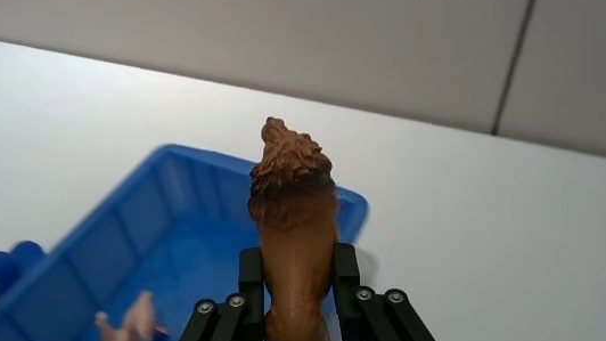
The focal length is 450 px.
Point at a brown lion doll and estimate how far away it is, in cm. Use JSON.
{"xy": [292, 205], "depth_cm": 16.1}
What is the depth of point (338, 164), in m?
0.441
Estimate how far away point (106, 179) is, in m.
0.450
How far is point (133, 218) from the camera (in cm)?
34.3
